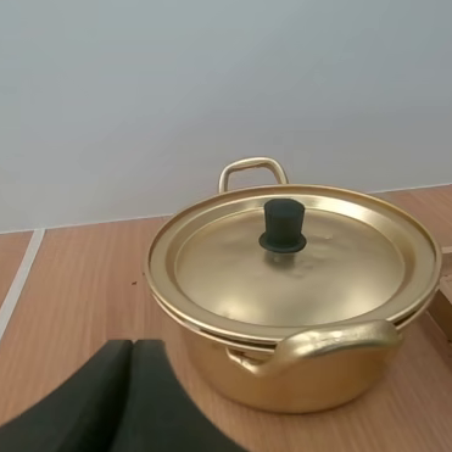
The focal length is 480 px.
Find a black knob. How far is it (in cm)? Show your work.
Position in the image: (283, 212)
Edge pixels: (283, 199), (283, 252)
Apparent size = 252 - 199 = 53 px
Actual size ~ 3.1 cm
Distance = focal length * actual size / apparent size = 480 * 3.1 / 53 = 28.1 cm
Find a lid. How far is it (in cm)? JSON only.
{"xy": [267, 263], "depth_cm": 26.8}
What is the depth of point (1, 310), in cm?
38.3
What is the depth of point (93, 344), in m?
0.338
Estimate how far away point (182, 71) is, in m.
0.426
